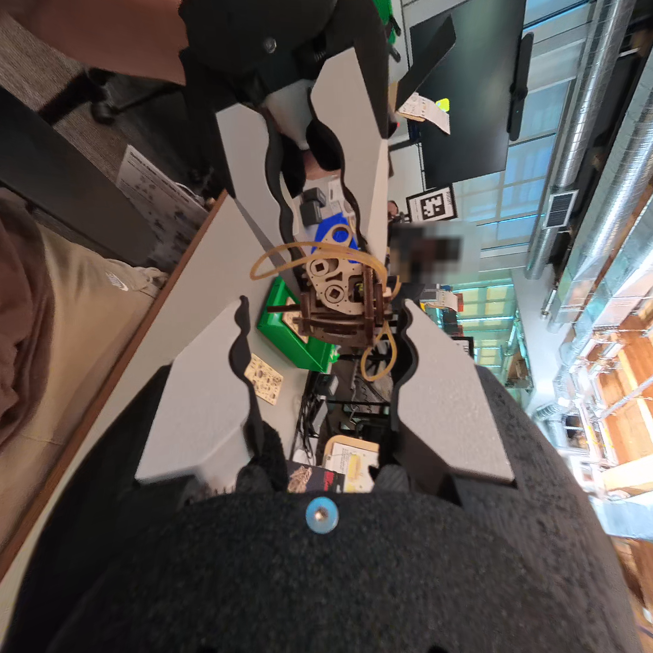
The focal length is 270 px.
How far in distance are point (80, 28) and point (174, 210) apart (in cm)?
61.0

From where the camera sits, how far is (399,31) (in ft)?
5.786

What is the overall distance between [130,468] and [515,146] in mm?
6290

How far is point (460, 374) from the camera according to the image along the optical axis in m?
0.085

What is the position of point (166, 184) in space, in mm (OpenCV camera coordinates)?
(-432, -383, 739)

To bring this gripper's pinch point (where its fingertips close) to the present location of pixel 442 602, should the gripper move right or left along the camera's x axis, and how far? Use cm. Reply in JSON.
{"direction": "right", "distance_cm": 1.8}

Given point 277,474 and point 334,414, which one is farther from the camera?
point 334,414

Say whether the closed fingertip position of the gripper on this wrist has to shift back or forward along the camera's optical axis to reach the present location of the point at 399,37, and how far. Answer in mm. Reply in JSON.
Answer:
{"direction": "forward", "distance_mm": 3511}

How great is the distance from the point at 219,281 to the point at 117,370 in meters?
0.277

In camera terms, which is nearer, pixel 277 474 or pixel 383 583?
pixel 383 583

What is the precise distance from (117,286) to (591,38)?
17.086ft

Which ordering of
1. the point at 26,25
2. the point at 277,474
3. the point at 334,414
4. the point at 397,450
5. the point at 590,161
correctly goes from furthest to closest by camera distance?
the point at 590,161 > the point at 334,414 > the point at 277,474 > the point at 26,25 > the point at 397,450

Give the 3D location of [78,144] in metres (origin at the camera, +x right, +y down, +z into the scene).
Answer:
(-0.844, -0.621, 0.933)

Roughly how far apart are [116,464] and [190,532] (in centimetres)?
2.8

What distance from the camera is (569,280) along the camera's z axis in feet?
13.373

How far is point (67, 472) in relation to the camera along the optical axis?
372mm

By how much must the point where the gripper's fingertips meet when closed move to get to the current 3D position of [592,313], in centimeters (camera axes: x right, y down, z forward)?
(354.2, -15.5, 349.3)

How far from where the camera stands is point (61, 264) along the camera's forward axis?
40.8 cm

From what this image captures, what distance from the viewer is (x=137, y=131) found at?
1110mm

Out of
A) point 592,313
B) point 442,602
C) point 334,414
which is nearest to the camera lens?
point 442,602

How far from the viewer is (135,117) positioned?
3.624 ft

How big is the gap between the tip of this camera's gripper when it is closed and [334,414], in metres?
2.819

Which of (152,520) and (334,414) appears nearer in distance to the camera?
(152,520)

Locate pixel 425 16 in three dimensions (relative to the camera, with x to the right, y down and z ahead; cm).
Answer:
(127.0, -397.5, 350.9)

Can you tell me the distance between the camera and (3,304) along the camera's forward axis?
1.063 ft

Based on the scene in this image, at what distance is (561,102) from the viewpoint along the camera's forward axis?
4009mm

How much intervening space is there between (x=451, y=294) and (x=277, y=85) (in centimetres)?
420.7
